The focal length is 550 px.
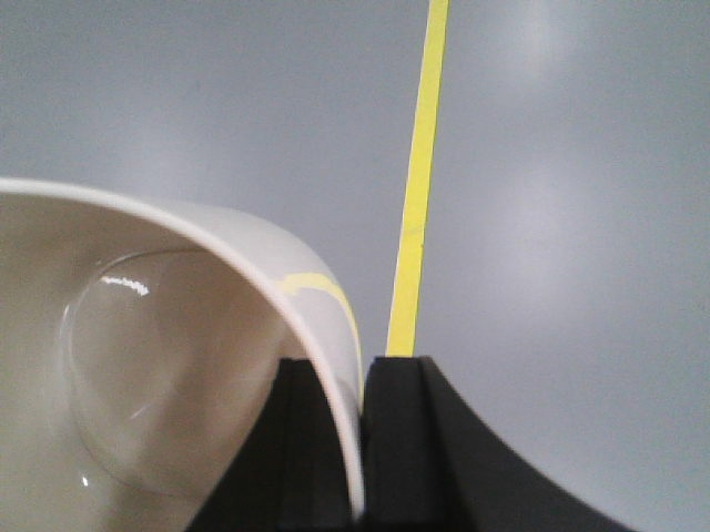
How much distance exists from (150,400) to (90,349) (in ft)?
0.083

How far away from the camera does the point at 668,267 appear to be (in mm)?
1183

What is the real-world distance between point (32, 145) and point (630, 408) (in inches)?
61.51

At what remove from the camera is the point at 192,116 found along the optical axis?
1.523 metres

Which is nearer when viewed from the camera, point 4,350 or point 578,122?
point 4,350

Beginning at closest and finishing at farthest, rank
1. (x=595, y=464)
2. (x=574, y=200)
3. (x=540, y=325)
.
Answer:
(x=595, y=464), (x=540, y=325), (x=574, y=200)

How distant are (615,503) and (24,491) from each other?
100.5 cm

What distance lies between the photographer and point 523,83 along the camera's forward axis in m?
1.530

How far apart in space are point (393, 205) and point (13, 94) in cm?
117.3

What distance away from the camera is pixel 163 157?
1440mm

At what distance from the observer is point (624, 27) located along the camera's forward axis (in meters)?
1.574

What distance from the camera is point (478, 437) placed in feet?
0.278

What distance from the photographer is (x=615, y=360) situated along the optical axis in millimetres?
1075

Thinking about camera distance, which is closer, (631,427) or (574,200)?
(631,427)

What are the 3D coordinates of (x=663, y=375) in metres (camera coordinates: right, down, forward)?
(0.587, 0.243, 1.055)

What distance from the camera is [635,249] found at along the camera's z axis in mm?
1212

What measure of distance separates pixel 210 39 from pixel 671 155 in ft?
3.890

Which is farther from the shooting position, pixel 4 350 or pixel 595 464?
pixel 595 464

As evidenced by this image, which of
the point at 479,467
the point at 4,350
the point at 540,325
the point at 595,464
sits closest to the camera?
the point at 479,467

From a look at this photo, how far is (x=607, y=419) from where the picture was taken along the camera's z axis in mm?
1016

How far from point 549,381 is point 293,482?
1.075m

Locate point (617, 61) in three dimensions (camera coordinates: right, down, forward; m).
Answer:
(0.736, -0.526, 1.559)

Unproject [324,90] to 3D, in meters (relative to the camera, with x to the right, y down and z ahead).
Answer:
(-0.088, -0.447, 1.556)
